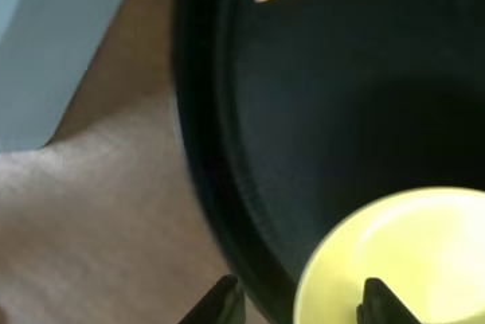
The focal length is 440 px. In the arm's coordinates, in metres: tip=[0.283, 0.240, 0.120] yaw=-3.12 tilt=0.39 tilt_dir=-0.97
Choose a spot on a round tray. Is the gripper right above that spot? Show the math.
Round tray: at (360, 97)
Spot straight below the gripper: (356, 182)
Offset right in the image ≈ 0.002 m
Offset up in the image ≈ 0.042 m
Image right, in the arm's axes = (cos(yaw), sin(yaw)) = (cos(-3.12), sin(-3.12)) = (-1.000, -0.022)
Image up, in the arm's axes = (-sin(yaw), cos(yaw)) = (0.022, -1.000)
Move = offset right * image right + offset up * image up = 0.002 * (-1.000, -0.022) + 0.042 * (0.022, -1.000) = (-0.001, -0.042) m
Target = tip + move = (0.283, 0.240) + (-0.001, -0.042) = (0.282, 0.198) m
Length of the move = sqrt((-0.001)^2 + (-0.042)^2) = 0.042 m
Lined up (within 0.02 m)? 0.042 >= 0.02, so no
